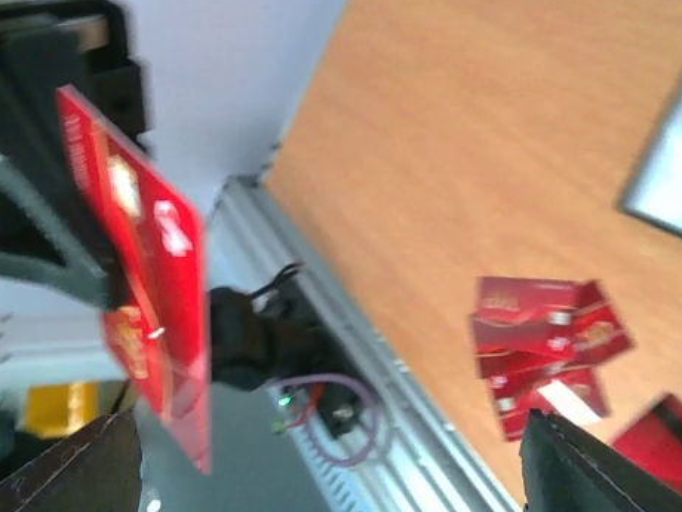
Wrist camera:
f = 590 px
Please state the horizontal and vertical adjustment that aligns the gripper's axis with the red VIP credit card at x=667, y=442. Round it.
right 21 cm; down 19 cm
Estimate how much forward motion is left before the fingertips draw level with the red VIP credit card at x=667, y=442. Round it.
approx. 19 cm
